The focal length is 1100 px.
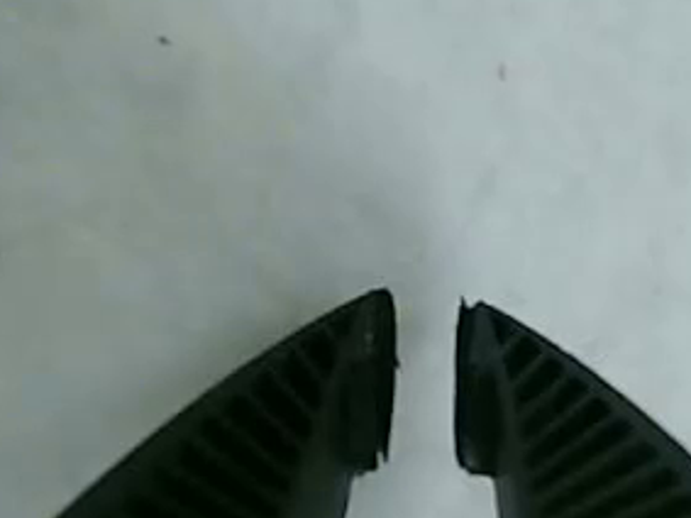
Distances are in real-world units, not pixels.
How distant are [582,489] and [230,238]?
57mm

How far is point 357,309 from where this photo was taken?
0.128 meters

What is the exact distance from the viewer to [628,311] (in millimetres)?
142

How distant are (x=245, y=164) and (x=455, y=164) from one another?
2.6cm

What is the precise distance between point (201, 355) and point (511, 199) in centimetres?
4.3

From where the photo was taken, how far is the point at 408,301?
0.460ft

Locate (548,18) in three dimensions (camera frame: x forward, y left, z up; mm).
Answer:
(135, -25, 30)

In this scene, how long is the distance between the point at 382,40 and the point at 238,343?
4.1cm

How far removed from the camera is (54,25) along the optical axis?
0.131 meters

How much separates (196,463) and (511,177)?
55 millimetres

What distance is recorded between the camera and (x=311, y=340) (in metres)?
0.123

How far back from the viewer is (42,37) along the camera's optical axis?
13.1 centimetres

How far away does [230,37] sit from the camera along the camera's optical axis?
13.2 centimetres

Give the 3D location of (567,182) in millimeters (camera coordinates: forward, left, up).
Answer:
(139, -28, 10)

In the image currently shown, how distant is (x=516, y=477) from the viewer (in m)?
0.103

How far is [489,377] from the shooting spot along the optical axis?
0.117 metres

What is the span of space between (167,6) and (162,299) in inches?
1.38

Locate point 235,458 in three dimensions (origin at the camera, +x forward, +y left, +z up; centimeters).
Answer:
(10.7, 1.0, -1.9)
